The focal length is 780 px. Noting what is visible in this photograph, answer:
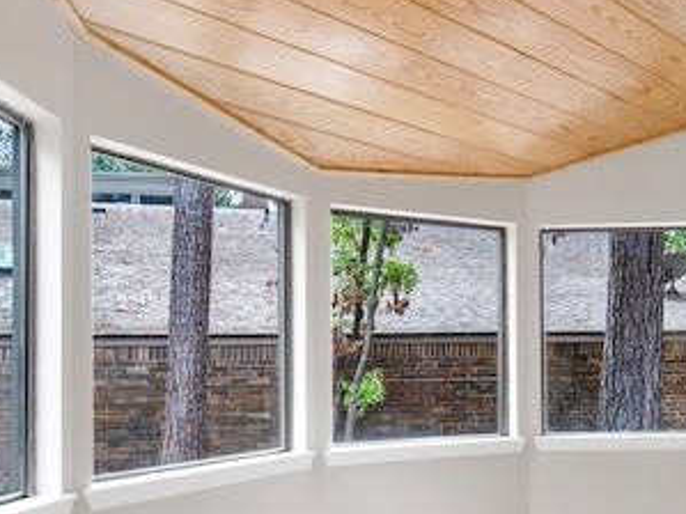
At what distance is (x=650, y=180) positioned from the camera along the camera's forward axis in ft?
12.1

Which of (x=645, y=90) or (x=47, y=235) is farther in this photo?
(x=645, y=90)

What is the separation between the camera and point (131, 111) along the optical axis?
2.62 metres

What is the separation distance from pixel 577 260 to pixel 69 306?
240cm

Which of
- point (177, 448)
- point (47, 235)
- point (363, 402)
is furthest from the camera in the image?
point (363, 402)

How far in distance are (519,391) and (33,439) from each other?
2.22 meters

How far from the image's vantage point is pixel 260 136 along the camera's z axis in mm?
3106

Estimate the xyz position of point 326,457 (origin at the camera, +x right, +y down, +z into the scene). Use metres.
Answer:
(-0.06, 0.84, 3.24)

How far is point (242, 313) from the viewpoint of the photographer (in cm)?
309

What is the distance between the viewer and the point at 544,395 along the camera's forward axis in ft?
12.1

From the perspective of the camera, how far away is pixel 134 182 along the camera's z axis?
107 inches

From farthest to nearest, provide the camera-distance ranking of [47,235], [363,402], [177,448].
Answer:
[363,402]
[177,448]
[47,235]

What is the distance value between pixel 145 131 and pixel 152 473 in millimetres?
1100

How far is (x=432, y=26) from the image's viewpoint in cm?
243

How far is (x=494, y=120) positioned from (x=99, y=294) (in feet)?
5.25

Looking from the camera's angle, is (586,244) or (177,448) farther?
(586,244)

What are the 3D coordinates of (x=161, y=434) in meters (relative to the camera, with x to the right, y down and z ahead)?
(-0.60, 0.60, 2.67)

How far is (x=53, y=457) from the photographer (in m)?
2.22

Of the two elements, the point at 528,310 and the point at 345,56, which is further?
the point at 528,310

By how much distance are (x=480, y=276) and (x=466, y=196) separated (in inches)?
15.3

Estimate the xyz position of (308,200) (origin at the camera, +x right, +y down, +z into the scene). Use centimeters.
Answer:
(-13, -23, 336)

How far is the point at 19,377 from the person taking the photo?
2.23 m

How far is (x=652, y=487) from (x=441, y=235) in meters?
1.58
